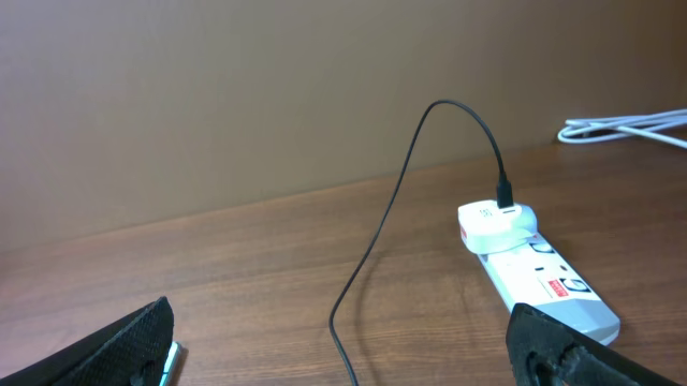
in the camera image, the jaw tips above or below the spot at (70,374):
above
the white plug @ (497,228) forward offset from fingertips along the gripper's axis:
21.6 cm
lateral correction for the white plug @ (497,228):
right
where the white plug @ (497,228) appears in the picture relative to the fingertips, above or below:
above
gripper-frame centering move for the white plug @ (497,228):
14.8 cm to the right; 9.8 cm down
